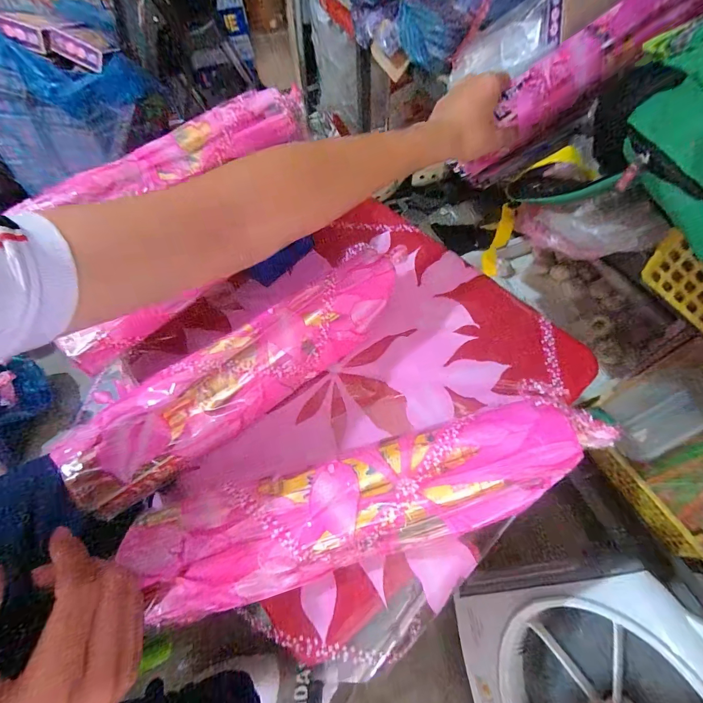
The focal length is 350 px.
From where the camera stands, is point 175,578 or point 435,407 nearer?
point 175,578

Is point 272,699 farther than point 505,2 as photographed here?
Yes

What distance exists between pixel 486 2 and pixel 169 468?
77.1 cm

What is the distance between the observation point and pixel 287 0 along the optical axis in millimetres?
1328

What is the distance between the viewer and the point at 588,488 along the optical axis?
665mm

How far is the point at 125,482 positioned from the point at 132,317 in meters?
0.161

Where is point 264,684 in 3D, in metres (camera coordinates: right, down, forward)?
(-0.153, 0.586, 0.613)

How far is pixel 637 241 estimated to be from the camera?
0.371 metres

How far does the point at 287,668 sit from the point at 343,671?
1.488ft

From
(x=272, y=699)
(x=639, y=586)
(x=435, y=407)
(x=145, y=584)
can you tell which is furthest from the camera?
(x=272, y=699)

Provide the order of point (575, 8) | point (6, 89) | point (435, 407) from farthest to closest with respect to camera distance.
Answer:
point (6, 89) > point (575, 8) > point (435, 407)

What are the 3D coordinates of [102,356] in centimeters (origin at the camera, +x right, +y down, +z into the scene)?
(-25.5, 0.5, 35.7)

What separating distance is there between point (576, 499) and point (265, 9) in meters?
1.955

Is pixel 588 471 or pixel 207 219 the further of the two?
pixel 588 471

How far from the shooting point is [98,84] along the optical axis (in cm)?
69.6

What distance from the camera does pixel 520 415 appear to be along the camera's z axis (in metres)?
0.300

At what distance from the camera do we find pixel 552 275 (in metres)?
0.883

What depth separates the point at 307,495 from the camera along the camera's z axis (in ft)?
0.920

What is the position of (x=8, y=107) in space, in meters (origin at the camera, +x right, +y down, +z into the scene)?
(-0.692, -0.492, 0.703)

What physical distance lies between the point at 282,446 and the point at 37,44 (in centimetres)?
89.6

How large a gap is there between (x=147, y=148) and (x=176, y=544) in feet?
1.484

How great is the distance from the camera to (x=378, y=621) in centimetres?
28.8

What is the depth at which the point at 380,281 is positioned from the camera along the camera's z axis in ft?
1.312
